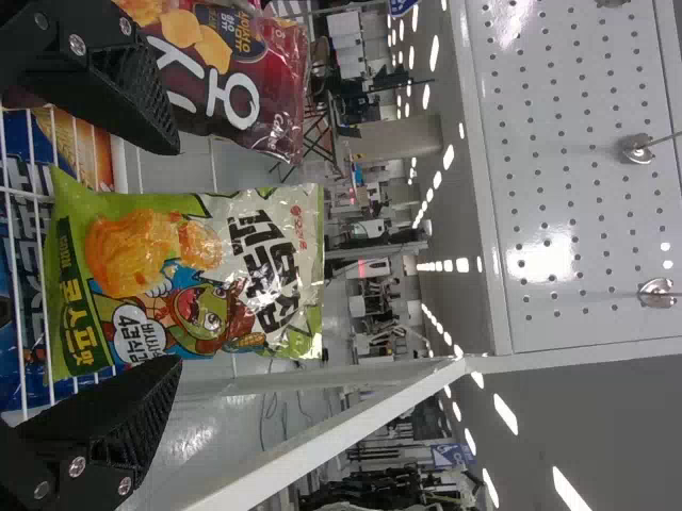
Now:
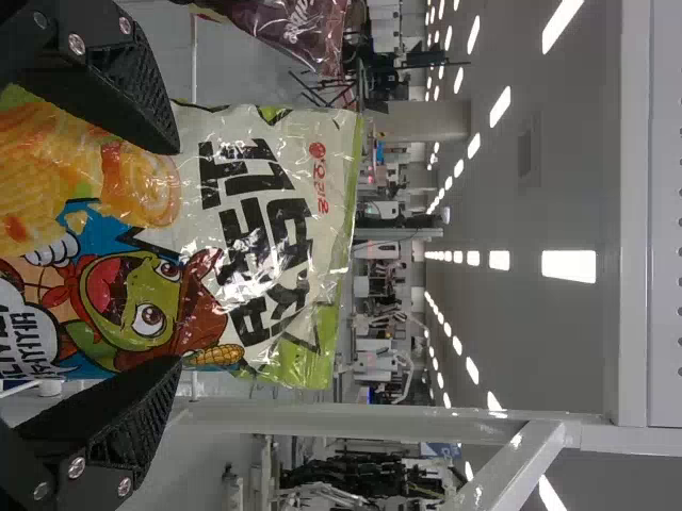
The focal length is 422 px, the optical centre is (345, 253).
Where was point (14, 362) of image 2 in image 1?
[144, 351]
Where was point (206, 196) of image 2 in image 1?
[235, 248]
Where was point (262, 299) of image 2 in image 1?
[273, 304]
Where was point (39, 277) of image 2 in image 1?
[153, 303]
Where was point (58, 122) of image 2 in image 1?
[153, 218]
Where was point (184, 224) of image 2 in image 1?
[225, 265]
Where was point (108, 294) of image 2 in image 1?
[189, 309]
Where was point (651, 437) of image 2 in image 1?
[516, 359]
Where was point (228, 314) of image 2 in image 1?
[255, 315]
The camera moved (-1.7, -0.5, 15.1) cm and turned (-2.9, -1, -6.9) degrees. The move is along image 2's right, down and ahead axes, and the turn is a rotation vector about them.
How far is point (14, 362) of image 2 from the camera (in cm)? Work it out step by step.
Match in image 1: (144, 351)
Lens distortion: small
Without the rotation = (144, 351) rotated by (2.9, 1, 6.9) degrees = (146, 304)
Shift in x = 146 − 14 = 132 px
Pixels from centre = 146 − 345 = -199 px
Depth = (focal length × move right − pixels from centre × move ahead) ÷ shift = (422 × (-1.7) − (-199) × 15.1) ÷ 132 = (-717.4 − (-3004.9)) ÷ 132 = 2287.5 ÷ 132 = 17.3 cm
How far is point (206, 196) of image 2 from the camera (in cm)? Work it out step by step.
Match in image 1: (235, 248)
Lens distortion: small
Without the rotation = (235, 248) rotated by (2.9, 1, 6.9) degrees = (245, 214)
Shift in x = 245 − 206 = 39 px
Pixels from centre = 245 − 345 = -100 px
Depth = (focal length × move right − pixels from centre × move ahead) ÷ shift = (422 × (-1.7) − (-100) × 15.1) ÷ 39 = (-717.4 − (-1510)) ÷ 39 = 792.6 ÷ 39 = 20.3 cm
